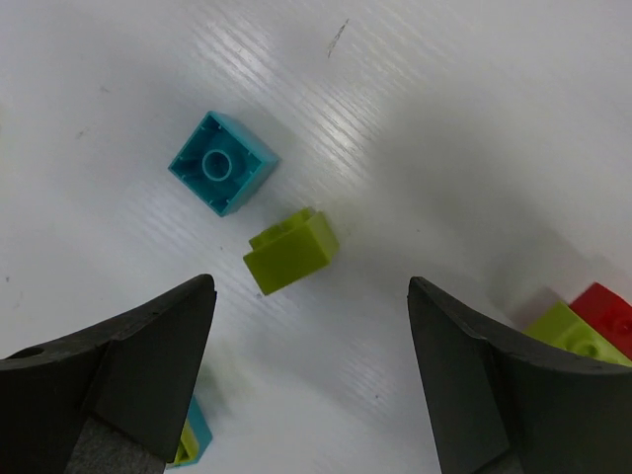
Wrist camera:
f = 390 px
Prompt: If the arm jogs its gripper a bit to the left in the camera image, does that move it toward or away from the yellow-green lego near 560,328?
Response: Away from.

Prompt: An instruction says 'move ___ from the yellow-green lego near 560,328 to reach the green brick near 299,246' in the camera's view. Which word would make it wrong, right or left?
Response: Right.

Prompt: A scan reads the image's pixels row by row starting from the bottom. Which does it reach first, the yellow-green lego near 560,328 or the green brick near 299,246?
Response: The yellow-green lego.

